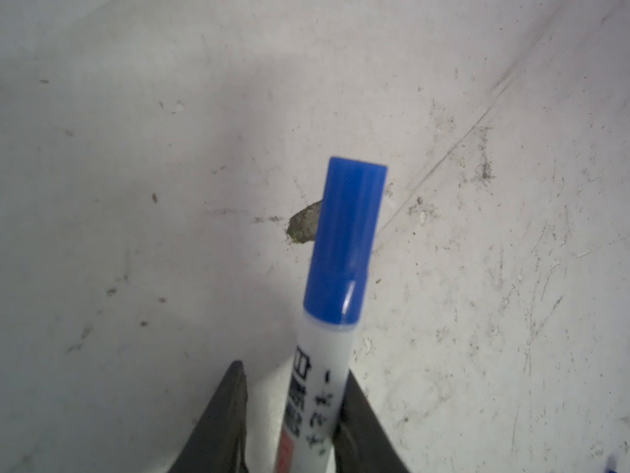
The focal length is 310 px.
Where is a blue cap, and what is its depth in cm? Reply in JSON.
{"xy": [337, 242], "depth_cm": 7.1}
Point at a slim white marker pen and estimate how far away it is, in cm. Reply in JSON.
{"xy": [304, 419], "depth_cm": 7.7}
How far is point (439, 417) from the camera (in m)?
0.133
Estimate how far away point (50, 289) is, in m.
0.080
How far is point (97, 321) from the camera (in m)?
0.084
